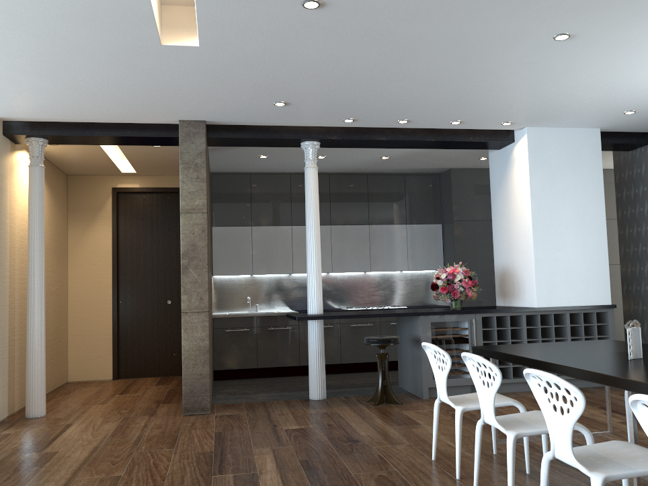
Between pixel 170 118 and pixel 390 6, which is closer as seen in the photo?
pixel 390 6

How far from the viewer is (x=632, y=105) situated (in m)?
6.14

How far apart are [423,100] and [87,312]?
5732mm

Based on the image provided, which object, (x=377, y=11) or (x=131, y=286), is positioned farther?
(x=131, y=286)

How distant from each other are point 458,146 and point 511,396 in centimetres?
297

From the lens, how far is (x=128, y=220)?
890 cm

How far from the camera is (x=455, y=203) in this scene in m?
9.01

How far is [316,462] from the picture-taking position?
164 inches

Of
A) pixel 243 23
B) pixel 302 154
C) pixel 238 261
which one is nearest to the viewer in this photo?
pixel 243 23

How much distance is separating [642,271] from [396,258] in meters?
3.37

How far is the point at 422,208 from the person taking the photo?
935 centimetres

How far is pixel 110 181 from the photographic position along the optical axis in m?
8.82

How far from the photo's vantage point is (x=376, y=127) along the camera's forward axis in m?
6.82

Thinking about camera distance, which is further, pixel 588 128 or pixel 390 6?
pixel 588 128

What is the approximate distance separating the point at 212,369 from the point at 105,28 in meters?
4.97

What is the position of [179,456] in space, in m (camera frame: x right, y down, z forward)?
(-1.08, 1.59, 4.43)

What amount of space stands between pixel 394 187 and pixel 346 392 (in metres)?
3.60

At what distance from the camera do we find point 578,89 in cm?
557

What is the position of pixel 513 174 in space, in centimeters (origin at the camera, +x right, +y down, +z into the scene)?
(227, -82, 715)

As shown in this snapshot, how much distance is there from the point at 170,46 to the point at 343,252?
5195mm

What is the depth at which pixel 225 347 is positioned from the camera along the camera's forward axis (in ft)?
27.1

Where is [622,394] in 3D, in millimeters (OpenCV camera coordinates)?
(3161, 1611, 6304)

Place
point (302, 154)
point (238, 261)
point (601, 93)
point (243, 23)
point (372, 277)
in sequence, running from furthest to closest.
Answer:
point (372, 277) → point (238, 261) → point (302, 154) → point (601, 93) → point (243, 23)
